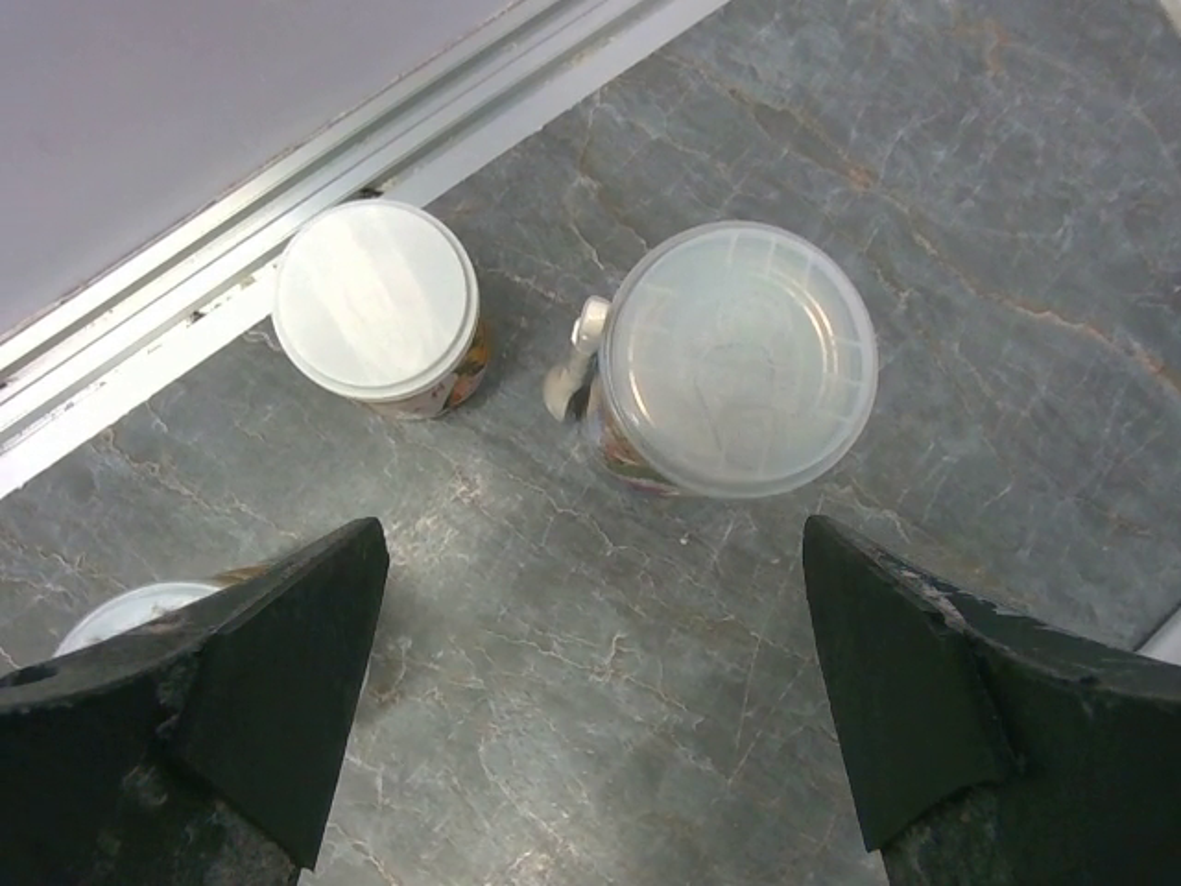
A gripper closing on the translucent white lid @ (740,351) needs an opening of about 64 mm.
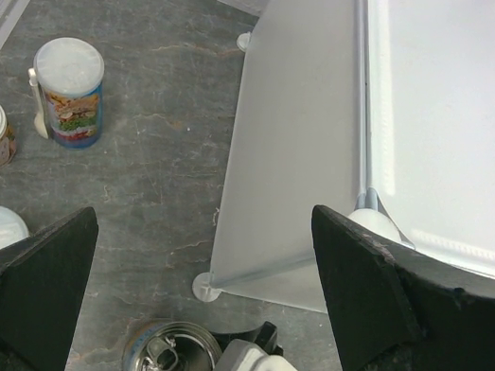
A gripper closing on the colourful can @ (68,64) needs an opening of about 58 mm.
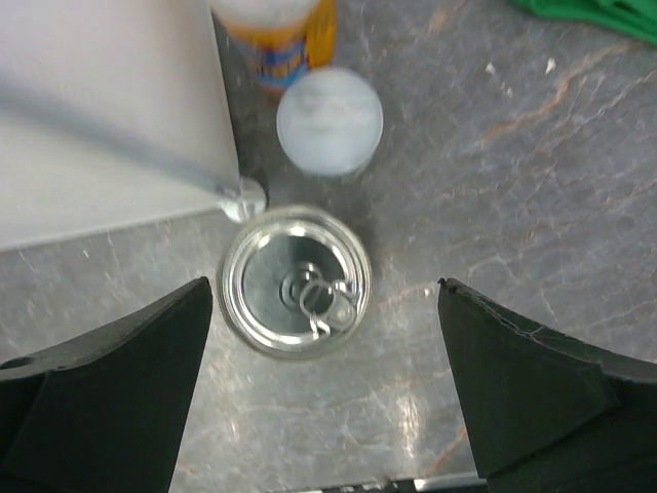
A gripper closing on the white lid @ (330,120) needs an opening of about 67 mm.
